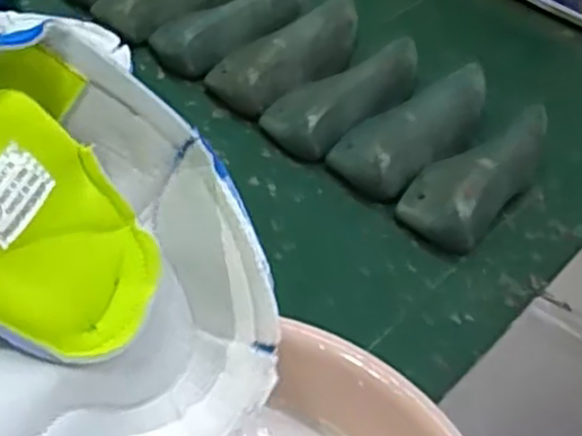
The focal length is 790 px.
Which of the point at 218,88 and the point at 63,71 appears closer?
the point at 63,71

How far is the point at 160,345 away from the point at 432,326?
16.50 inches

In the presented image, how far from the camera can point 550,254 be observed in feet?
2.606

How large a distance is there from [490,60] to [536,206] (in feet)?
1.018

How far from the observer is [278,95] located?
2.919 ft

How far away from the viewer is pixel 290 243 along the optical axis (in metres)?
0.764

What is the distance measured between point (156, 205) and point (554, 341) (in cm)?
45.7

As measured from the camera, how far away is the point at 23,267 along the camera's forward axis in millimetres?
292

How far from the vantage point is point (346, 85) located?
88.0 centimetres

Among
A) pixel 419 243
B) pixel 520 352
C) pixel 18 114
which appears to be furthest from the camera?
pixel 419 243

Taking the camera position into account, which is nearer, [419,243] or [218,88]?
[419,243]

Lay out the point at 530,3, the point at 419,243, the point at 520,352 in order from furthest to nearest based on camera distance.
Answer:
the point at 530,3
the point at 419,243
the point at 520,352

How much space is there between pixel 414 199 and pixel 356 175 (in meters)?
0.066

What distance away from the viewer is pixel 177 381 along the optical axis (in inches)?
13.74

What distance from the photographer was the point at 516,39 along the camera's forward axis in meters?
1.110

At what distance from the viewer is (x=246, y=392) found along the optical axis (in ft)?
1.132

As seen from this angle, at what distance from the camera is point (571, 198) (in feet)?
2.866

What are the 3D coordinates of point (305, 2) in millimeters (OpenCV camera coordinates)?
(17, -271, 1009)

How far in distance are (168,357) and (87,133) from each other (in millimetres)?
105

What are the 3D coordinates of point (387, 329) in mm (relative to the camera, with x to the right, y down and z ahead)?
(84, 98, 699)

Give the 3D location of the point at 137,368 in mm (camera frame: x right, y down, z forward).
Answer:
(-66, 65, 333)

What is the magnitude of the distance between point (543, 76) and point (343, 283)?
509 millimetres

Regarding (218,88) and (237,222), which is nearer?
(237,222)
